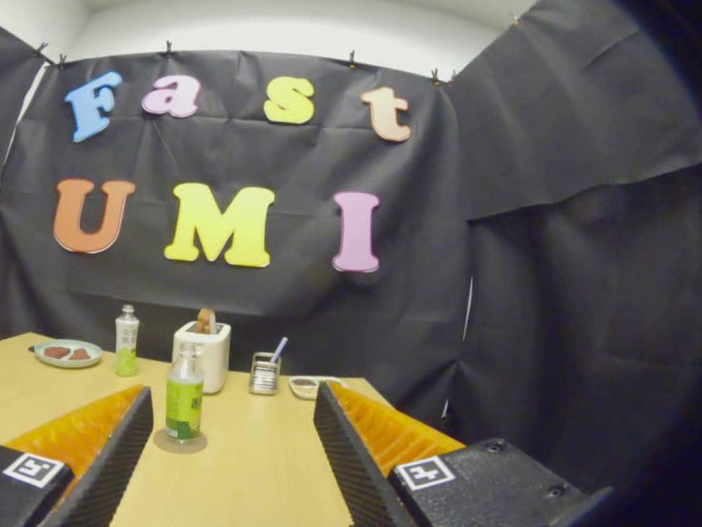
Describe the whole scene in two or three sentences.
A gripper with black and orange fingers reaches over a light wooden table that holds two green-labelled bottles, a white toaster-like container, a plate with reddish-brown items on it and a few other small objects. Behind the table hangs a black sheet decorated with large colourful letters spelling "Fast UMI".
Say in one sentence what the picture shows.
The picture shows a gripper's view of a wooden table with bottles and kitchen-like items in front of a black backdrop with colourful letters.
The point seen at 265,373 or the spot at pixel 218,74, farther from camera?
the spot at pixel 218,74
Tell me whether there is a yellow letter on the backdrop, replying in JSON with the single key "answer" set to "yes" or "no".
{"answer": "yes"}
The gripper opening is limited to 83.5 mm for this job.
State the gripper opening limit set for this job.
83.5 mm
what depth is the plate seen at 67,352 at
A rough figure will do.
0.64m
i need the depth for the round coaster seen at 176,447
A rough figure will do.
0.42m
